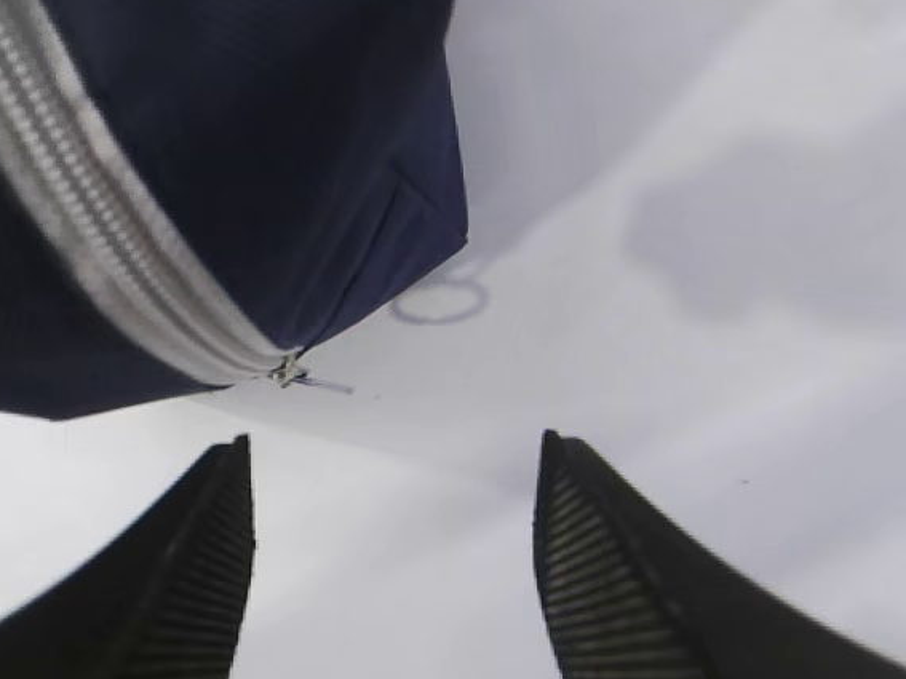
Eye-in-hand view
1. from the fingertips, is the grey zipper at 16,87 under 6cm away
No
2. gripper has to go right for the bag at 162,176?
No
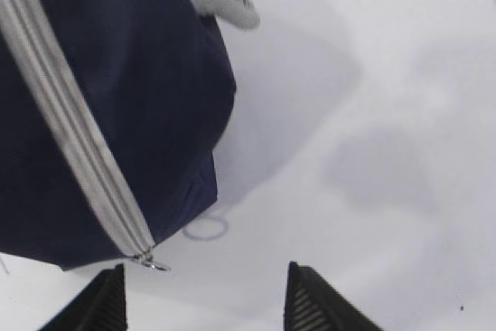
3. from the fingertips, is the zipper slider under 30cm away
Yes
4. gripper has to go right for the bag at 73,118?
No
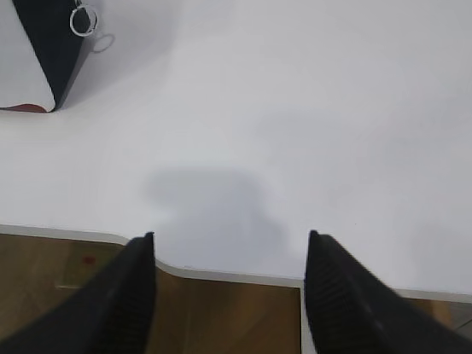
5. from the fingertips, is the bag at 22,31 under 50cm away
Yes
